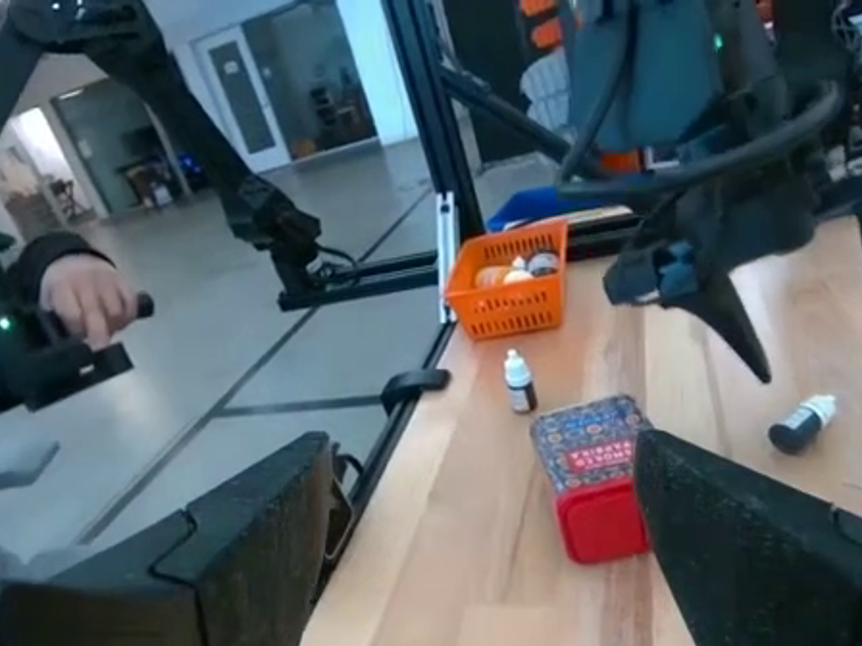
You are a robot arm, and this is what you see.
Which side of the fingers is the small dark bottle at (791, 433) on, and how far over? Report lengths in cm. Round it. -> right: 20
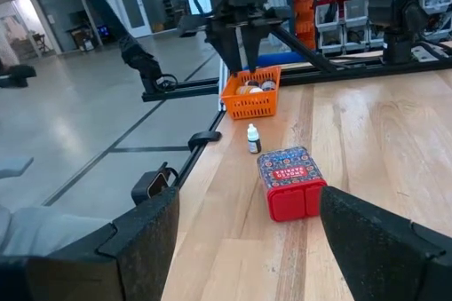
Which side of the fingers is the red lid on, and how far over? Report lengths in cm. Round it. -> right: 7
